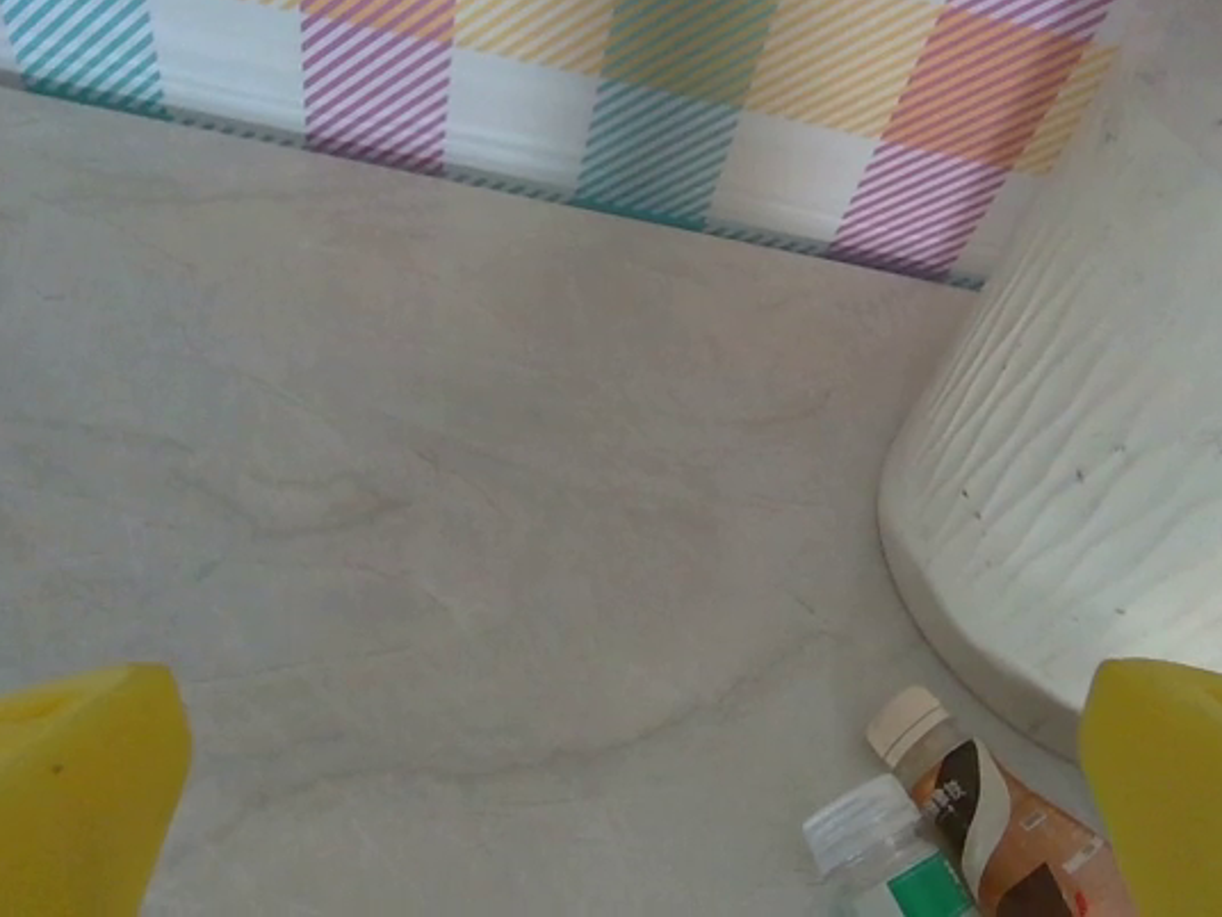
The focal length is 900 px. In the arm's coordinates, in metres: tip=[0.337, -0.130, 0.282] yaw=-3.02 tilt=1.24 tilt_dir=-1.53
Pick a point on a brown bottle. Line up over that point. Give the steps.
Brown bottle: at (1031, 861)
Going straight down, the gripper lands: below the picture
Gap right in the picture ~ 0.196 m
Gap up in the picture ~ 0.055 m
Picture right, in the arm's axes = (cos(yaw), sin(yaw)) = (cos(-3.02), sin(-3.02)) = (-0.993, -0.121)
Picture up, in the arm's axes = (-sin(yaw), cos(yaw)) = (0.121, -0.993)
Move = gap right * picture right + gap up * picture up = 0.196 * (-0.993, -0.121) + 0.055 * (0.121, -0.993) = (-0.188, -0.078) m
Target = tip + move = (0.337, -0.130) + (-0.188, -0.078) = (0.149, -0.208) m
Length of the move = sqrt((-0.188)**2 + (-0.078)**2) = 0.204 m
Lined up before moving (within 0.02 m)? 0.204 >= 0.02, so no
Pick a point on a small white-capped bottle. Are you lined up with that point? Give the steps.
Small white-capped bottle: at (878, 861)
Going straight down, the gripper lands: below the picture
Gap right in the picture ~ 0.140 m
Gap up in the picture ~ 0.052 m
Picture right, in the arm's axes = (cos(yaw), sin(yaw)) = (cos(-3.02), sin(-3.02)) = (-0.993, -0.121)
Picture up, in the arm's axes = (-sin(yaw), cos(yaw)) = (0.121, -0.993)
Move = gap right * picture right + gap up * picture up = 0.140 * (-0.993, -0.121) + 0.052 * (0.121, -0.993) = (-0.133, -0.069) m
Target = tip + move = (0.337, -0.130) + (-0.133, -0.069) = (0.204, -0.199) m
Length of the move = sqrt((-0.133)**2 + (-0.069)**2) = 0.150 m
Lined up (within 0.02 m)? 0.150 >= 0.02, so no
